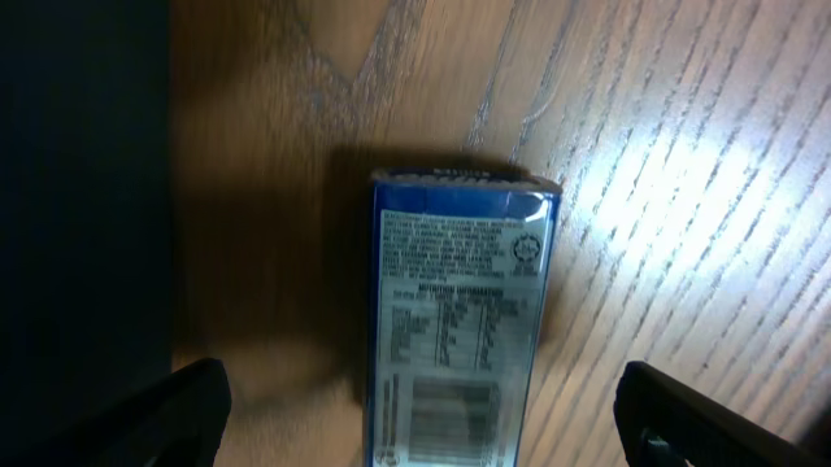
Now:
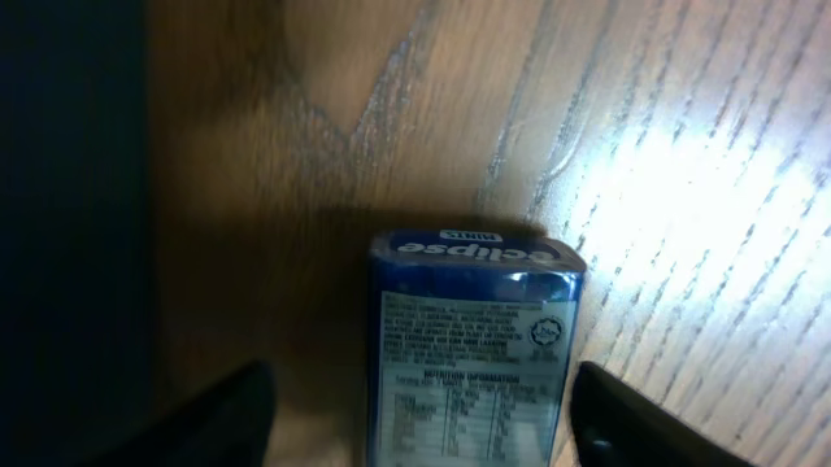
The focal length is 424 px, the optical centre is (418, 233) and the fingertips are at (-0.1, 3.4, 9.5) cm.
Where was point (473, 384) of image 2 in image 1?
[462, 297]
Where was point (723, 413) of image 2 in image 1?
[692, 343]
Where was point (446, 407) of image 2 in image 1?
[438, 320]
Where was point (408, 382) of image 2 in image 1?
[404, 295]
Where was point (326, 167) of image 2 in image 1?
[331, 111]
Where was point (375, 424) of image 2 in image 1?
[375, 336]
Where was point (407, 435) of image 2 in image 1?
[403, 346]
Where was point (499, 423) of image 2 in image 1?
[485, 335]
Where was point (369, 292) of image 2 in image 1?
[370, 212]
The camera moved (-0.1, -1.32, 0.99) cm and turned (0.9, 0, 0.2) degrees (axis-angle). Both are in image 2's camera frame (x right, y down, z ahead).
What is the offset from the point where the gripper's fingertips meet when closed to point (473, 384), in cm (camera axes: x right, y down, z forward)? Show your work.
In image 1: (462, 297)
Lens distortion: small
Corrected for the turn = (462, 297) rotated by (-0.9, 0, -0.2) degrees = (462, 304)
Parallax in y = 304 - 384 = -80 px
Pixels from centre = 304 - 233 = 71 px
Depth = (focal length × move down - pixels from centre × move ahead) / parallax = (424 × (-1.32) - 71 × 0.99) / (-80) = (-559.68 - 70.29) / (-80) = -629.97 / (-80) = 7.9 cm
Right of the camera = (x - centre x) × depth / focal length = (473 - 418) × 7.9 / 424 = 1.0 cm
Down from the camera = (y - centre y) × depth / focal length = (384 - 233) × 7.9 / 424 = 2.8 cm
From the fingertips = (right, down, depth) - fingertips = (1.0, 2.8, 7.9) - (-0.1, 3.4, 9.5) = (1.1, -0.6, -1.6) cm
If I closed now, would that point be between the fingertips? maybe
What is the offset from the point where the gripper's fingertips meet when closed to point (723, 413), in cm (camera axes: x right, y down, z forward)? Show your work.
In image 1: (692, 343)
Lens distortion: small
Corrected for the turn = (692, 343) rotated by (-0.9, 0, -0.2) degrees = (694, 349)
Parallax in y = 349 - 413 = -64 px
Pixels from centre = 349 - 233 = 116 px
Depth = (focal length × move down - pixels from centre × move ahead) / parallax = (424 × (-1.32) - 116 × 0.99) / (-64) = (-559.68 - 114.84) / (-64) = -674.52 / (-64) = 10.5 cm
Right of the camera ≈ 7.7 cm
Down from the camera ≈ 4.5 cm
From the fingertips = (right, down, depth) - fingertips = (7.7, 4.5, 10.5) - (-0.1, 3.4, 9.5) = (7.8, 1.1, 1.0) cm
If I closed now, would that point be between the fingertips? no
